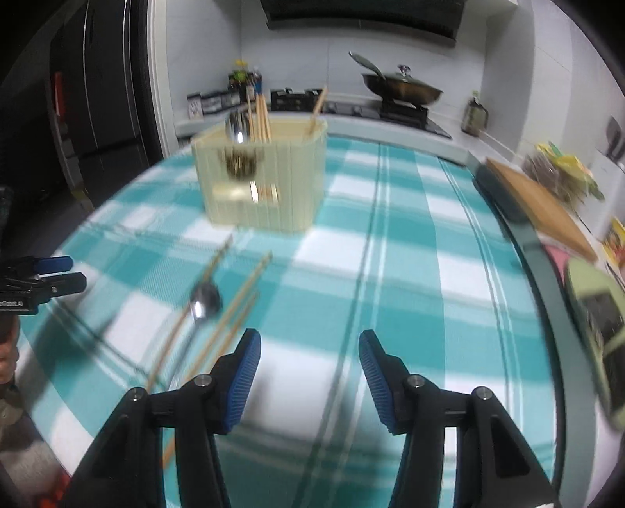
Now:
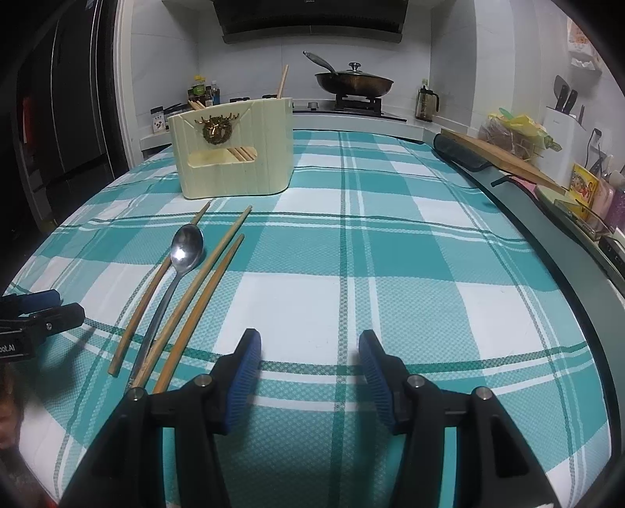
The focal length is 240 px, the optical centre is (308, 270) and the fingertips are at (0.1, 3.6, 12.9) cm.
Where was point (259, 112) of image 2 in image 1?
[285, 157]
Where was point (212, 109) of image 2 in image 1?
[236, 143]
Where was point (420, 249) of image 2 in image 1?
[424, 335]
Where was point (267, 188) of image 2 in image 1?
[290, 228]
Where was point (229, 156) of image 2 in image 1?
[253, 194]
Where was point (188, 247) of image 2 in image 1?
[205, 306]
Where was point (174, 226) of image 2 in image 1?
[195, 264]
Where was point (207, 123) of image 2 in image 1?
[231, 157]
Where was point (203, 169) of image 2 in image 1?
[227, 200]
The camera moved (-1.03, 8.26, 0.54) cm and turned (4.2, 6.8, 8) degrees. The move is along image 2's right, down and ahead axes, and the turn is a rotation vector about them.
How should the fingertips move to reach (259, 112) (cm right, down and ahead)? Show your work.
Same point in image 1: (285, 157)
Lens distortion: too large to triangulate
Depth by eye ≈ 22.7 cm
Right of the camera ≈ -5.6 cm
Down from the camera ≈ -17.9 cm
Offset = (right, down, depth) − fingertips = (-5.6, -17.9, 22.7) − (0.1, 3.6, 12.9) = (-5.7, -21.5, 9.8) cm
Between the fingers? no
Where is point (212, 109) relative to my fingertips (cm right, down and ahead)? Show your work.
Same point in image 1: (236, 143)
Lens distortion: too large to triangulate
Depth by eye ≈ 21.9 cm
Right of the camera ≈ -11.3 cm
Down from the camera ≈ -18.8 cm
Offset = (right, down, depth) − fingertips = (-11.3, -18.8, 21.9) − (0.1, 3.6, 12.9) = (-11.4, -22.4, 9.0) cm
Between the fingers? no
